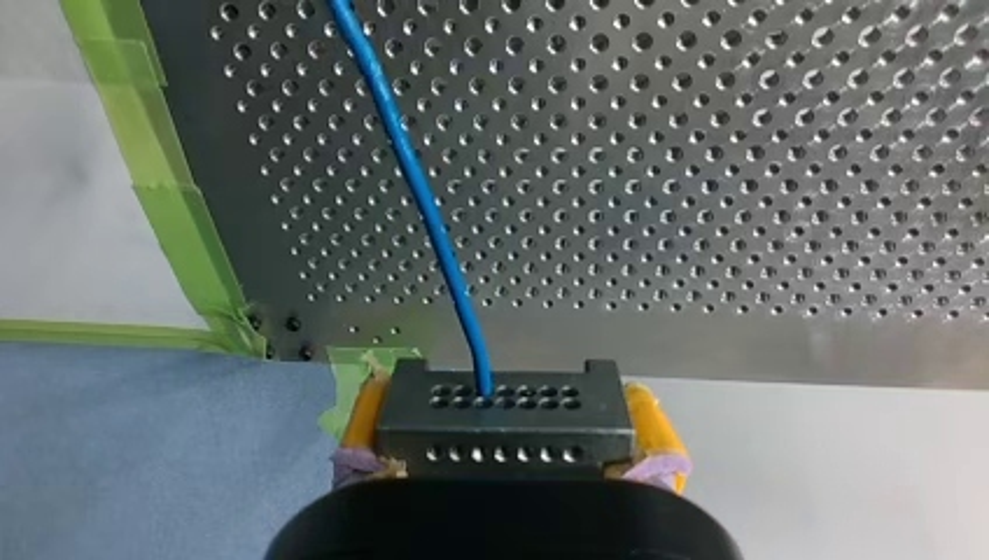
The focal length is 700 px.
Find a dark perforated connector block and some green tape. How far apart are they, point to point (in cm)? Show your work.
Dark perforated connector block: at (551, 428), depth: about 11.2 cm
Green tape: at (355, 362), depth: about 52.0 cm
Difference across the image: about 11.7 cm
Depth difference = 52.0 - 11.2 = 40.8 cm
Total distance = sqrt(difference across the image^2 + depth difference^2) = sqrt(11.7^2 + 40.8^2) = 42.4 cm
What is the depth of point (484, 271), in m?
0.442
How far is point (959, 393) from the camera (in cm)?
47.7
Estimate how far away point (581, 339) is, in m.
0.473
